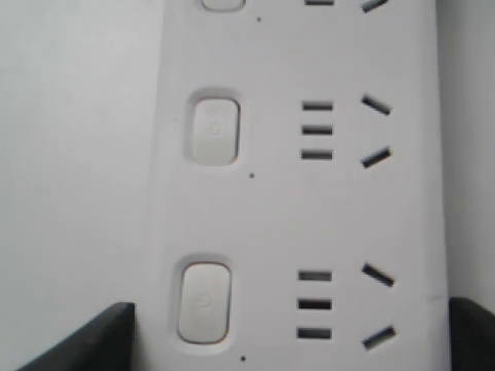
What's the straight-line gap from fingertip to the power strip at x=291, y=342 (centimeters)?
1.9 centimeters
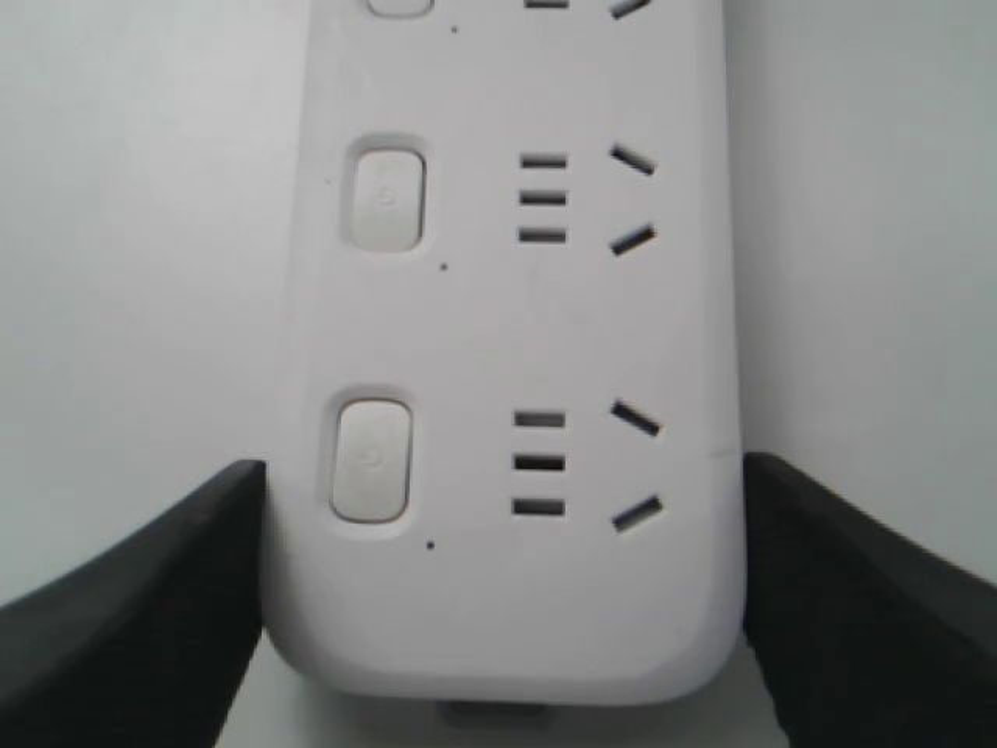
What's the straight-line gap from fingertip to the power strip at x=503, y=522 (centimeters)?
2.0 centimeters
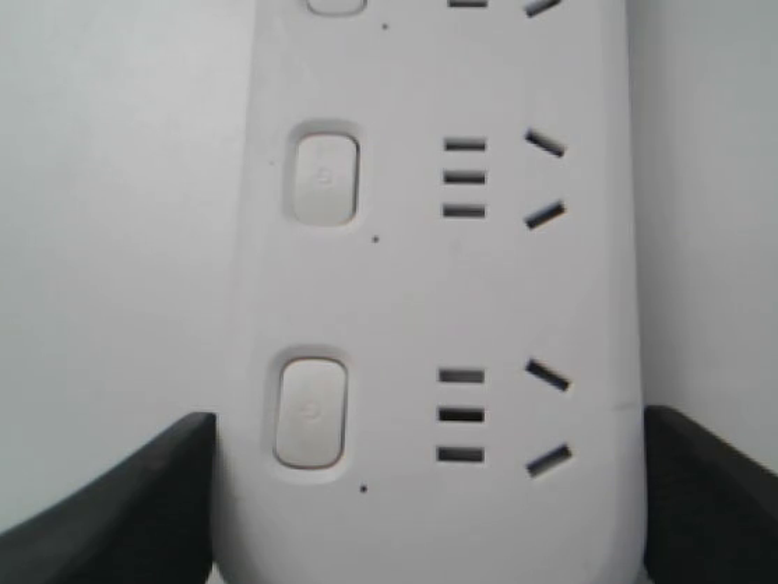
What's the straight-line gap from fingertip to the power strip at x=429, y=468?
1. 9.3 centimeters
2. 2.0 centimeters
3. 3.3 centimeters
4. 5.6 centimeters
2
